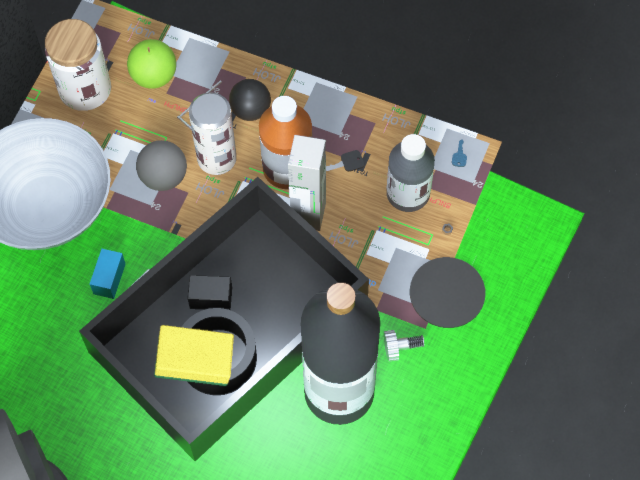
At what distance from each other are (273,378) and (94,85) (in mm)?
471

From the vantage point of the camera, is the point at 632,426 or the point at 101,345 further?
the point at 632,426

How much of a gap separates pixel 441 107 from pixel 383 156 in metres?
0.88

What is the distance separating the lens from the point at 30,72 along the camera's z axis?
2.35 m

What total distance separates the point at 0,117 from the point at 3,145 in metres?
0.43

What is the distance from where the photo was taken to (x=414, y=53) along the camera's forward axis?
2.85 m

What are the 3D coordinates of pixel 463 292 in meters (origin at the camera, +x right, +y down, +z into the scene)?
(0.184, 0.067, 1.857)

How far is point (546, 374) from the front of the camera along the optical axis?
8.427ft

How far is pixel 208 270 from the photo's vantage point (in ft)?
6.15

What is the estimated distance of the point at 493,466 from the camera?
250.0 centimetres

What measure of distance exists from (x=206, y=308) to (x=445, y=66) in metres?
1.15

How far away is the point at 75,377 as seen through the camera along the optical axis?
1817 millimetres

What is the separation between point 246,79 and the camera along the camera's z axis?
1.94 m

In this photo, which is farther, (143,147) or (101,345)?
(143,147)

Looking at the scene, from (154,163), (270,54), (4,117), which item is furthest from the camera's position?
(270,54)

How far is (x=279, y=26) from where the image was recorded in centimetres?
287.5

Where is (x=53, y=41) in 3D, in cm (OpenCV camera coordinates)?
(-34.5, -25.7, 187.4)

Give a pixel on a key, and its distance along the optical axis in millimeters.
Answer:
(459, 156), 1941 millimeters
